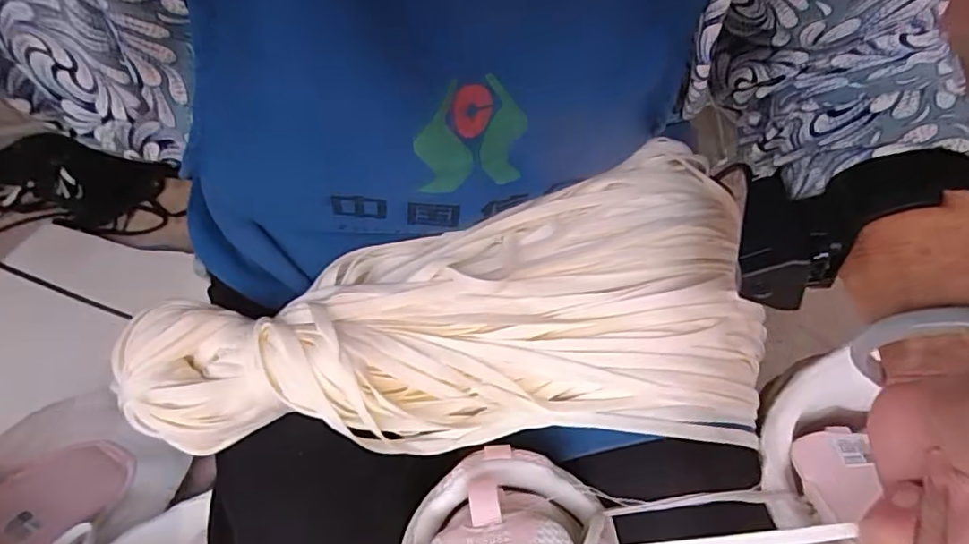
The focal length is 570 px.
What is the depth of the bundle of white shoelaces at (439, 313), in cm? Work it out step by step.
Opposite edges: (119, 338), (767, 330)
Physical size ≈ 39.4 cm
Apparent size = √((767 - 119)² + (338 - 330)²) = 648 px
Distance from the camera = focal length × physical size / apparent size = 570 × 39.4 / 648 = 34.7 cm
